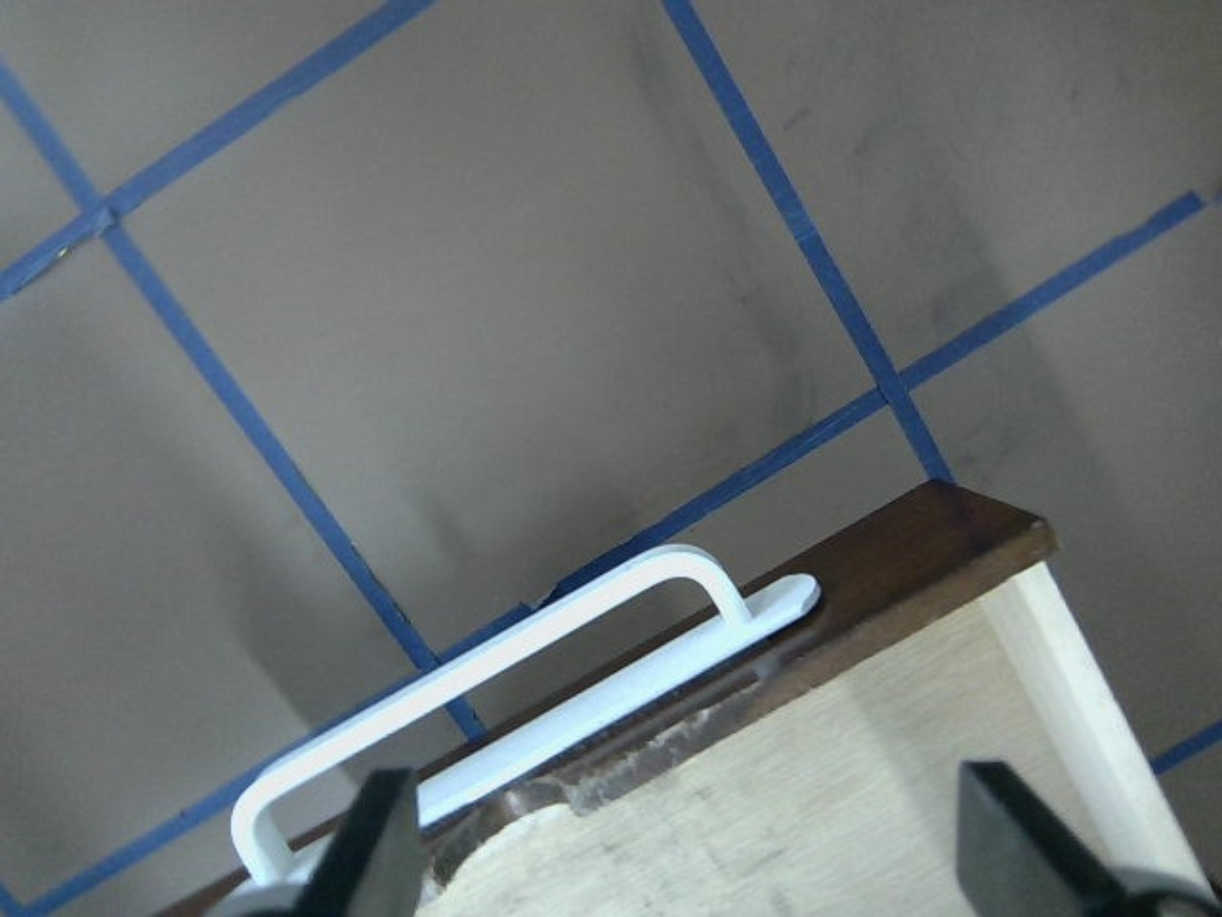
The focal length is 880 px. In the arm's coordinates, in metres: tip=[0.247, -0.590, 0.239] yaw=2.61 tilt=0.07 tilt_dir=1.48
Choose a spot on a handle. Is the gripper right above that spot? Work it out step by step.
Handle: pixel (787, 600)
Spot straight below the gripper: (626, 504)
Gap right in the image: about 0.040 m
Gap up in the image: about 0.003 m
Image right, in the arm's axes = (cos(yaw), sin(yaw)) = (cos(2.61), sin(2.61)) = (-0.862, 0.507)
Image up, in the arm's axes = (-sin(yaw), cos(yaw)) = (-0.507, -0.862)
Move = gap right * image right + gap up * image up = 0.040 * (-0.862, 0.507) + 0.003 * (-0.507, -0.862) = (-0.036, 0.018) m
Goal = tip + move = (0.247, -0.590) + (-0.036, 0.018) = (0.211, -0.572) m
Length of the move = sqrt((-0.036)^2 + 0.018^2) = 0.040 m
Lined up (within 0.02 m)? 0.040 >= 0.02, so no
